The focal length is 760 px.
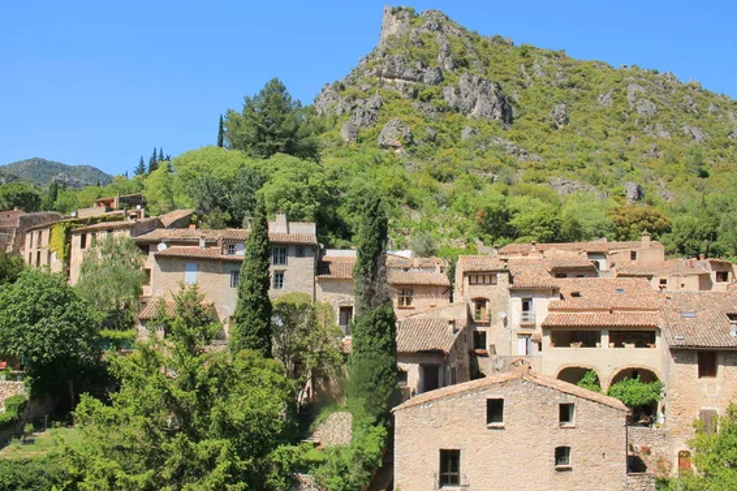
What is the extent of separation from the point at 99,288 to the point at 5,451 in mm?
13375

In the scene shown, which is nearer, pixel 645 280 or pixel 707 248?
pixel 645 280

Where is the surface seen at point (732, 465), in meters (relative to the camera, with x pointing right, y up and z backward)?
(13.65, -8.25, -28.45)

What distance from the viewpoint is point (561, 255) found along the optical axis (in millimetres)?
60828

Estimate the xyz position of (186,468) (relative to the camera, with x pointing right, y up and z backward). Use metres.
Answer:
(-6.51, -7.98, -27.31)

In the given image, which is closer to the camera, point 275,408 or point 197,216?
point 275,408

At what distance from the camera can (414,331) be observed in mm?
39483

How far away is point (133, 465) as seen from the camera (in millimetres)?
26998

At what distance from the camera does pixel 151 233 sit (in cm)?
5020

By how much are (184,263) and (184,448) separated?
20009 mm

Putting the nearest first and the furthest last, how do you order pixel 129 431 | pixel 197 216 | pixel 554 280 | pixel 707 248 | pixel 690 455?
pixel 129 431, pixel 690 455, pixel 554 280, pixel 197 216, pixel 707 248

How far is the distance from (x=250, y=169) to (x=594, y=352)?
34876 millimetres

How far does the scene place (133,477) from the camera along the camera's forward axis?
25855 mm

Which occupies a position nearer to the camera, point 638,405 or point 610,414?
point 610,414

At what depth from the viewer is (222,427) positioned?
2808 centimetres

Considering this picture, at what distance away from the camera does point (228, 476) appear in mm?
26816

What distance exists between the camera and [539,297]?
4254 centimetres

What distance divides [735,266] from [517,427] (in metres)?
38.5

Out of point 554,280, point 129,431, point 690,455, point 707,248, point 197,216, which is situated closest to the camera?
point 129,431

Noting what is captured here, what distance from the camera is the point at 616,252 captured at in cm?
6317

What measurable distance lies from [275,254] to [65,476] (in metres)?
19.8

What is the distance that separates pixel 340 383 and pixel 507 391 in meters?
11.3

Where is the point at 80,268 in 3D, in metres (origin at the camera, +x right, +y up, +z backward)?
(-19.12, -1.56, -50.72)
